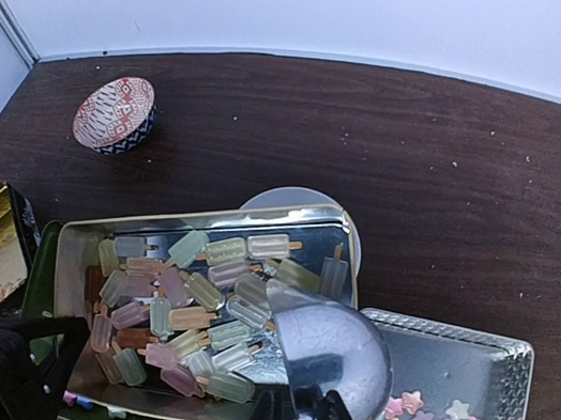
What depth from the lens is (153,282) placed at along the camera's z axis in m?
0.234

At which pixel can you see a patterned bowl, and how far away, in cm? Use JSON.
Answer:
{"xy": [114, 114], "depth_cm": 46.1}

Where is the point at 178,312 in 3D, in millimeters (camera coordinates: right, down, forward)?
(-67, 67, 226)

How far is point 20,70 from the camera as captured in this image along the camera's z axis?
613mm

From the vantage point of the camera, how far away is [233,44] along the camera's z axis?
1.772 ft

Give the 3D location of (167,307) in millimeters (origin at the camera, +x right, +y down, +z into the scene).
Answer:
(-75, 64, 228)

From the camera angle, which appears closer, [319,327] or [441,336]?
[319,327]

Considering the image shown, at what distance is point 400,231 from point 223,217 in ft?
0.709

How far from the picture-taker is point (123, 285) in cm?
23.8

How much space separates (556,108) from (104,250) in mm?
614

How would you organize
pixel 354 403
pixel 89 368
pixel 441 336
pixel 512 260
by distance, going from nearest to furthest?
1. pixel 354 403
2. pixel 89 368
3. pixel 441 336
4. pixel 512 260

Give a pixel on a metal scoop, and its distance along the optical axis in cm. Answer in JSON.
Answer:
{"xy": [338, 347], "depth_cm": 10.5}

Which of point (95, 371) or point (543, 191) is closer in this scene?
point (95, 371)

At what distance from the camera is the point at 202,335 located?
0.718 feet

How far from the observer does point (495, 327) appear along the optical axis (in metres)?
0.307

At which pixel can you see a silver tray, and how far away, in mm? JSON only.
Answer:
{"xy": [461, 354], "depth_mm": 296}

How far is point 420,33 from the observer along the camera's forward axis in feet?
1.468

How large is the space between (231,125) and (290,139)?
8.0 cm

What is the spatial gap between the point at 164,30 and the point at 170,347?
51.9 centimetres

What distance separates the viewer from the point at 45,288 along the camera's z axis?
1.042 ft
